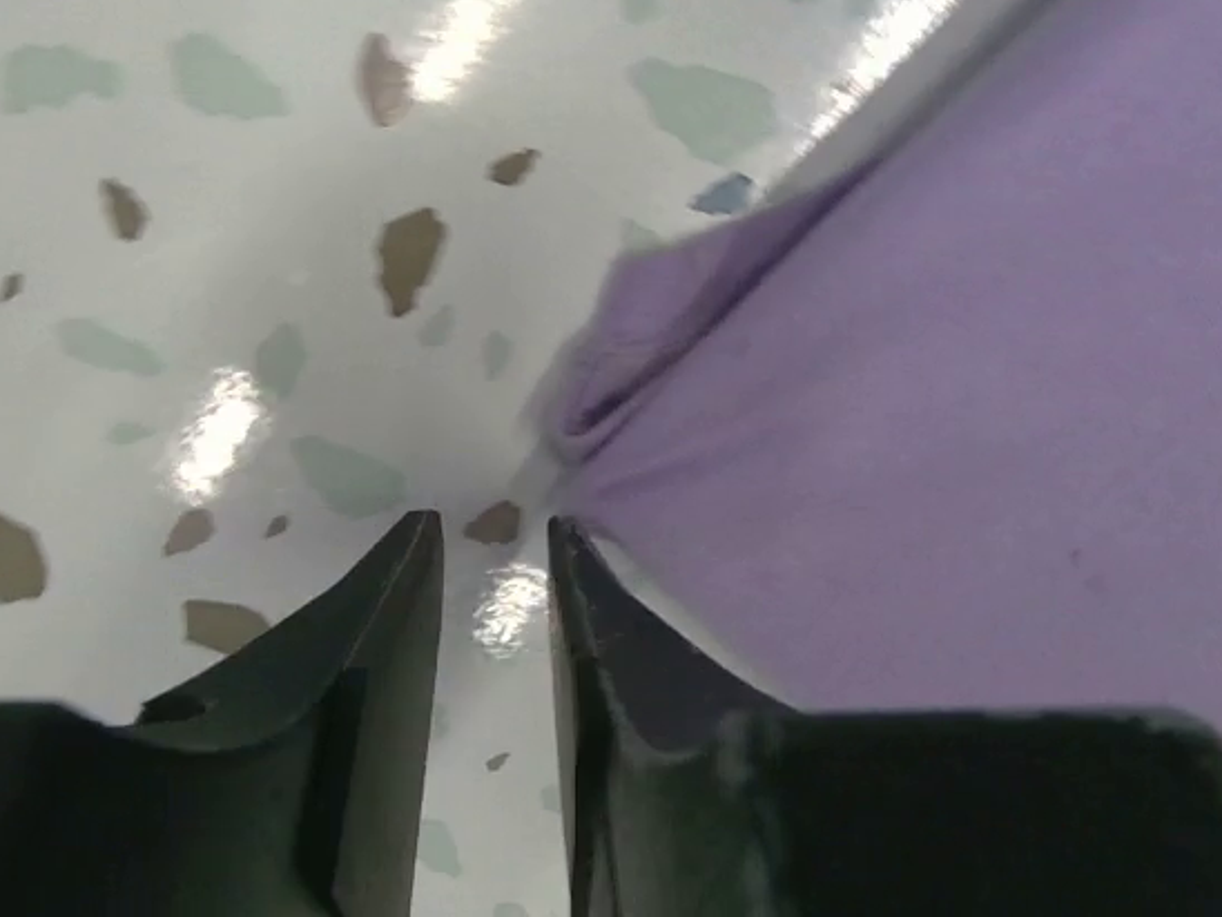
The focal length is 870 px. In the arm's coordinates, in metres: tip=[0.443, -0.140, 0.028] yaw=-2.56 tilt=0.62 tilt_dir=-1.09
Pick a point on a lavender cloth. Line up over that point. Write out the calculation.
Lavender cloth: pixel (915, 431)
Going straight down, the gripper lands at: (490, 500)
Gap right in the image ~ 0.081 m
Gap up in the image ~ 0.012 m
Image right, in the arm's axes = (cos(yaw), sin(yaw)) = (cos(-2.56), sin(-2.56)) = (-0.836, -0.549)
Image up, in the arm's axes = (-sin(yaw), cos(yaw)) = (0.549, -0.836)
Move = gap right * image right + gap up * image up = 0.081 * (-0.836, -0.549) + 0.012 * (0.549, -0.836) = (-0.061, -0.055) m
Target = tip + move = (0.443, -0.140) + (-0.061, -0.055) = (0.382, -0.195) m
Length of the move = sqrt((-0.061)**2 + (-0.055)**2) = 0.082 m
Lined up before moving (within 0.02 m)? 0.082 >= 0.02, so no
